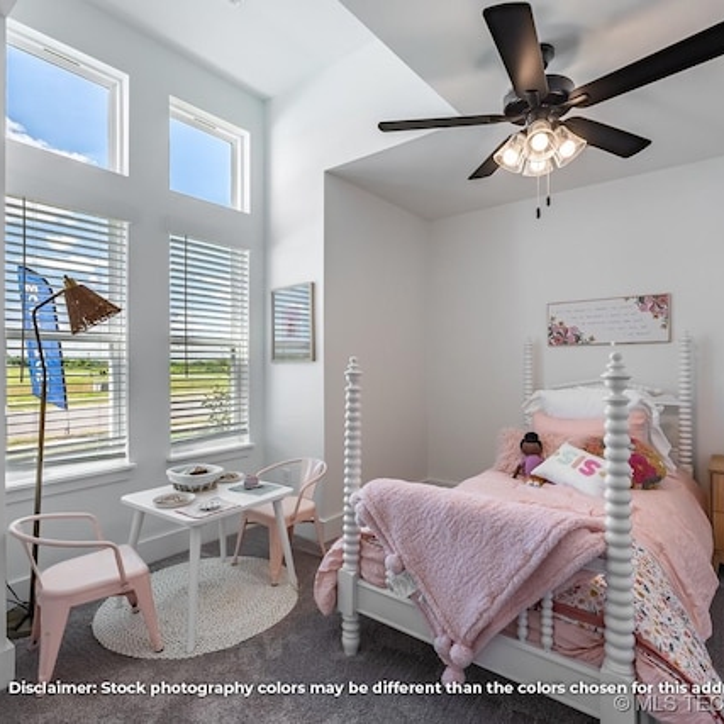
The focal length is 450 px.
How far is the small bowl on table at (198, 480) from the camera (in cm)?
239.3
